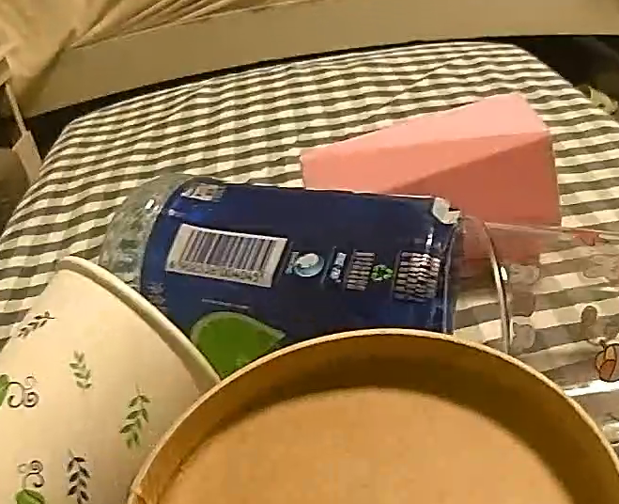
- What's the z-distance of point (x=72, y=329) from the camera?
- From the lens, point (x=72, y=329) is about 5.6 in away.
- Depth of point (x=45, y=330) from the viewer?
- The camera is separated from point (x=45, y=330) by 5.7 in.
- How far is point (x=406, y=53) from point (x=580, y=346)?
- Measured point to point, point (x=406, y=53) and point (x=580, y=346) are 15.3 in apart.
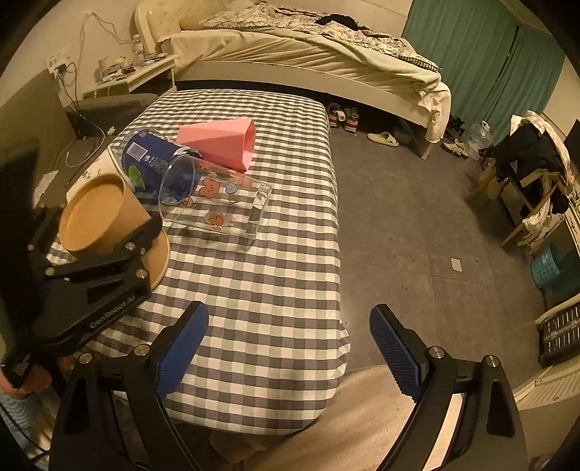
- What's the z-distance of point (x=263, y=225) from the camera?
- From the lens, point (x=263, y=225) is about 9.3 in away.
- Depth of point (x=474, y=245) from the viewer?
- The camera is separated from point (x=474, y=245) by 39.8 in.
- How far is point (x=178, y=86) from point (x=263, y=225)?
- Measured point to point, point (x=178, y=86) and point (x=263, y=225) are 64.1 in apart.
